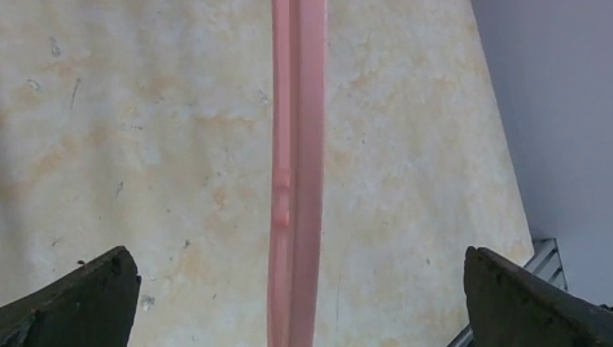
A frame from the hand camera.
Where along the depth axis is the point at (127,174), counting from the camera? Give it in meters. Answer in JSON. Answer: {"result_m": 0.313}
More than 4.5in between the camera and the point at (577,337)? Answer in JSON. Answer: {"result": false}
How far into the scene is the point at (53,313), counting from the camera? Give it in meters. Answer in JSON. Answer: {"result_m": 0.098}
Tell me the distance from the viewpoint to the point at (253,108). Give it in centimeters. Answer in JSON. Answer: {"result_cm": 40.1}
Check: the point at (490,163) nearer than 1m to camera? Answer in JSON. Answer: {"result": true}
